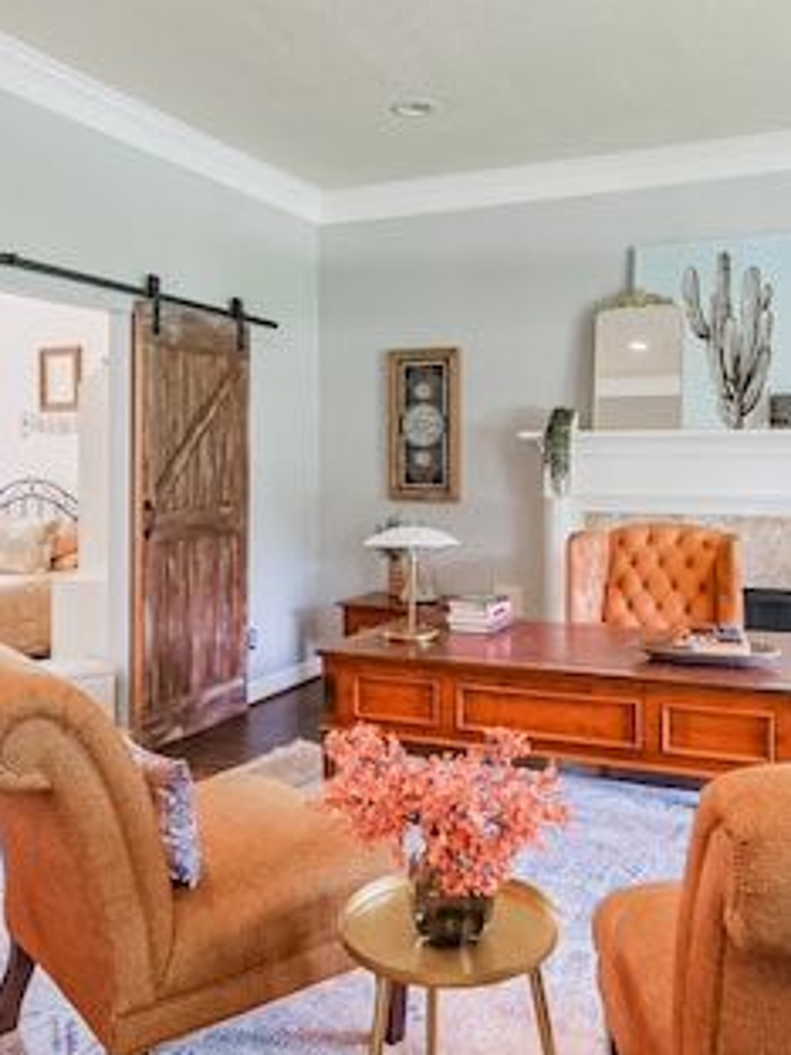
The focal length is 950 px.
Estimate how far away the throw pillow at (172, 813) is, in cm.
188.6
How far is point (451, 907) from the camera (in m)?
1.69
